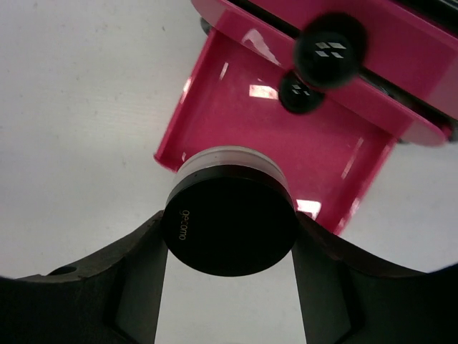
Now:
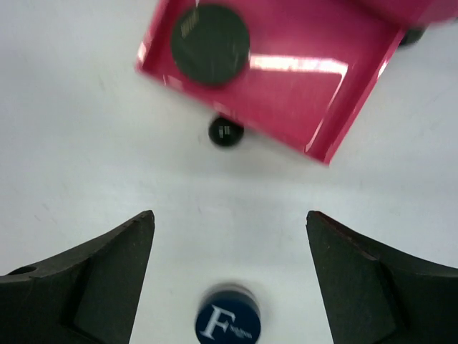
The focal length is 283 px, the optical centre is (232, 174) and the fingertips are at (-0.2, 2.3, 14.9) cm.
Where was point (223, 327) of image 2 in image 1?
out of view
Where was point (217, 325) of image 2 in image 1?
out of view
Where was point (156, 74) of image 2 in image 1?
[169, 165]
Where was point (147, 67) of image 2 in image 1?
[162, 160]
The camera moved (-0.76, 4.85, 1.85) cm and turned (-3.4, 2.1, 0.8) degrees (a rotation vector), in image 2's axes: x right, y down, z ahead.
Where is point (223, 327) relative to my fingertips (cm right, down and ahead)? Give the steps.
Match in image 1: out of view, so can't triangulate
Depth ≈ 26.3 cm
Right of the camera ≈ -0.8 cm
Down from the camera ≈ 14.5 cm
From the fingertips = (right, down, depth) - fingertips = (-0.8, 14.5, 26.3) - (-0.2, 2.3, 14.9) = (-0.6, 12.2, 11.4) cm
Between the fingers? no
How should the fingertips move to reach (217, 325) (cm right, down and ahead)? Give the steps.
Match in image 1: out of view, so can't triangulate
Depth ≈ 26.3 cm
Right of the camera ≈ -1.4 cm
Down from the camera ≈ 14.2 cm
From the fingertips = (right, down, depth) - fingertips = (-1.4, 14.2, 26.3) - (-0.2, 2.3, 14.9) = (-1.2, 11.9, 11.4) cm
Between the fingers? no
